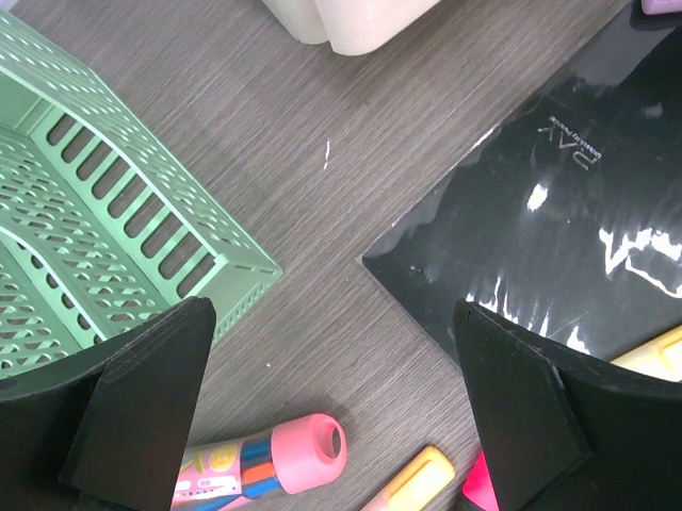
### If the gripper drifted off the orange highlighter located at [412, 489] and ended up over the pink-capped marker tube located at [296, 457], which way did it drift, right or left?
left

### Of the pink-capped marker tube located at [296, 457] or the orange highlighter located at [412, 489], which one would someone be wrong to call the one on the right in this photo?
the pink-capped marker tube

